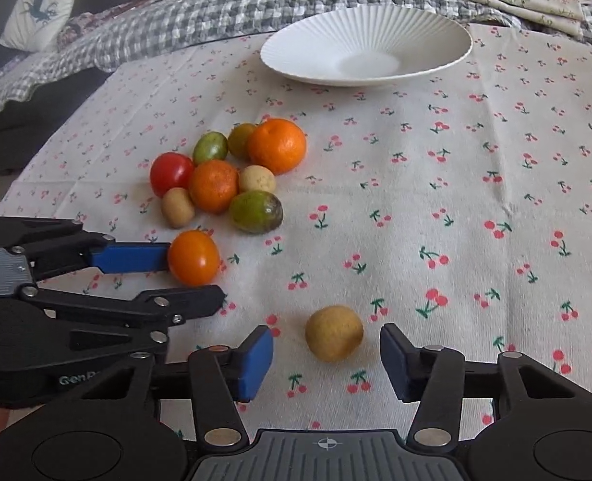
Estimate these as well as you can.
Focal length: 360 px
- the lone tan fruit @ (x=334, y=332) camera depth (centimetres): 15.8
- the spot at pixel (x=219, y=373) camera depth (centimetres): 8.2
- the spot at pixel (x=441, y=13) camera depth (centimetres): 36.9
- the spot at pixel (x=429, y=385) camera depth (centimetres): 7.3
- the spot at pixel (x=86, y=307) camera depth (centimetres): 12.8
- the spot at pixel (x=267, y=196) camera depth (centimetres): 21.9
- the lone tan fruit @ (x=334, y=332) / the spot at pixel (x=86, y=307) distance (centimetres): 10.9
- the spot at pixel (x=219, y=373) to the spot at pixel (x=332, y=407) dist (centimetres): 9.1
